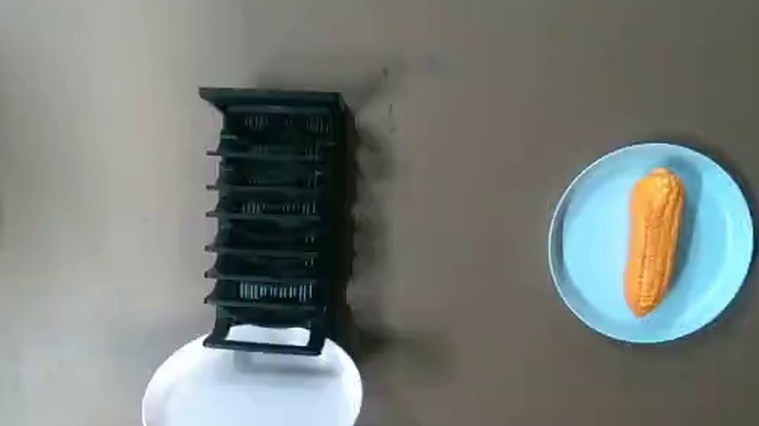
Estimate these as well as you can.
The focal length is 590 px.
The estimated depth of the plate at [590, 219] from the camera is 22 inches.
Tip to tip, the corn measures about 5 inches.
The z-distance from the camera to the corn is 20 inches.
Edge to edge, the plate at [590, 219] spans 7 inches.
